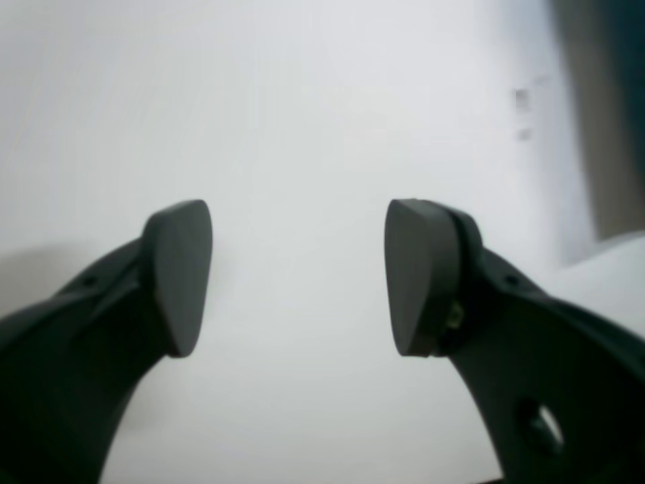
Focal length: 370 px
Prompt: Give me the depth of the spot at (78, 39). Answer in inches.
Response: ~6.8 inches

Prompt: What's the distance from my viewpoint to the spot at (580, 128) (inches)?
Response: ~6.8 inches

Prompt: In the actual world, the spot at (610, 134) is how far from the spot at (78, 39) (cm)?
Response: ~25.7 centimetres

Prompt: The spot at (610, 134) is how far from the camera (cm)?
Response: ~17.3 centimetres

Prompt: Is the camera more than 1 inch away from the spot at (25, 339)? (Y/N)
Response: Y

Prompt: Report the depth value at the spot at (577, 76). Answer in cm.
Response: ~17.0 centimetres

